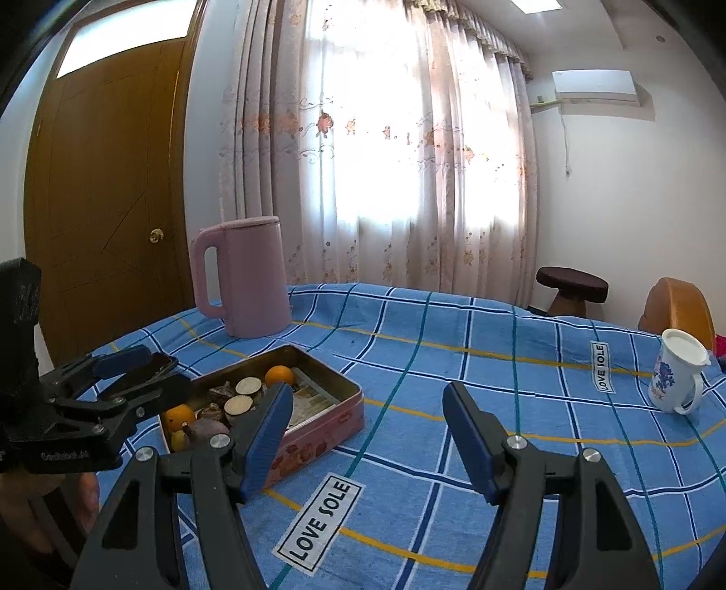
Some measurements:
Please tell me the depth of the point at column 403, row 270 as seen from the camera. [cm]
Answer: 144.7 centimeters
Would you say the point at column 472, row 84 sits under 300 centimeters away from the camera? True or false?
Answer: True
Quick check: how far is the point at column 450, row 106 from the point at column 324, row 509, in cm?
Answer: 184.1 centimeters
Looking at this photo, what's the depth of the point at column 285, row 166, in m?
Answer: 0.980 meters
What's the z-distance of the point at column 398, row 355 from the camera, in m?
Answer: 0.421 meters
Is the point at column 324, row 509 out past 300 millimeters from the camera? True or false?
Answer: False
